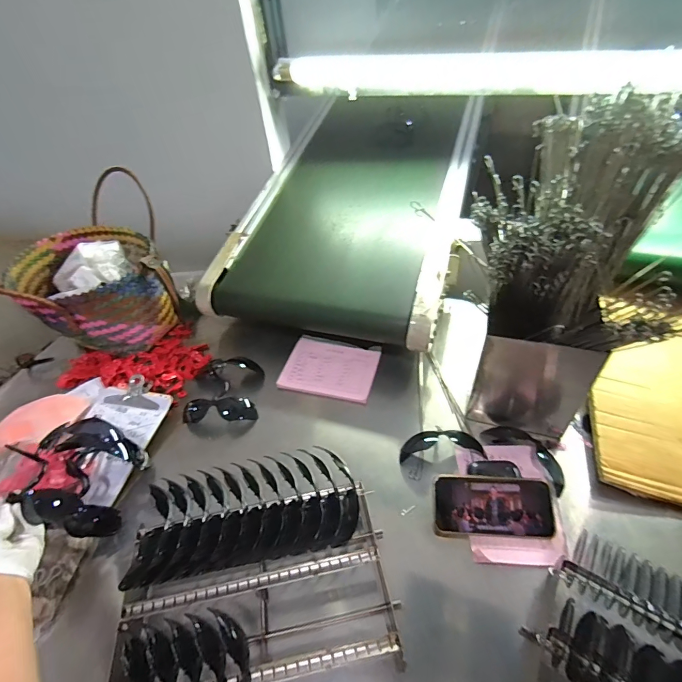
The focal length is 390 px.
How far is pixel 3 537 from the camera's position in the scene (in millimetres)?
460

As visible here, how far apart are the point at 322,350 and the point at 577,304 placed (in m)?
0.462

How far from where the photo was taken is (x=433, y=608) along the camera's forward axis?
1.019 meters

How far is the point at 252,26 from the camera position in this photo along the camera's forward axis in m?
0.833

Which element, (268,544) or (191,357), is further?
(191,357)

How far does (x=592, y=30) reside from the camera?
1.234m

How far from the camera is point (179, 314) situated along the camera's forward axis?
2.856 feet

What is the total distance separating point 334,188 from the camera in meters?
0.984

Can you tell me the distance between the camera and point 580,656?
379 mm

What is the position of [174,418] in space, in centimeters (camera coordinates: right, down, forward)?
(-31.0, 14.4, 72.7)

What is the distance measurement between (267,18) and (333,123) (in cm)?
28.0

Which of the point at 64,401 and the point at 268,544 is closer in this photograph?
the point at 268,544

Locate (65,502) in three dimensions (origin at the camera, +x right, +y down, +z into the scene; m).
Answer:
(-0.368, 0.216, 0.521)

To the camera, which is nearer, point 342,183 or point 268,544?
point 268,544

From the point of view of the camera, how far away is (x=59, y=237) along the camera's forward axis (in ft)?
2.626

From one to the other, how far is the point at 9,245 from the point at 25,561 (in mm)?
1372

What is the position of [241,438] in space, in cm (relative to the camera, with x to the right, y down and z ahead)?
(-18.2, 17.8, 71.6)

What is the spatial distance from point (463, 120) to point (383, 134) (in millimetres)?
205

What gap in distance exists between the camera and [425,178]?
0.936m

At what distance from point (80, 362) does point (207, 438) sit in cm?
35.6

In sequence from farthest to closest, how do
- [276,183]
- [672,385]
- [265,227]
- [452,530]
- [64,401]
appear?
[276,183], [265,227], [64,401], [672,385], [452,530]

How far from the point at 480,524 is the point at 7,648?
518 mm

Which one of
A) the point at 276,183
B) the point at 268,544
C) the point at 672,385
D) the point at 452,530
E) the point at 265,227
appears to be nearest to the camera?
the point at 268,544
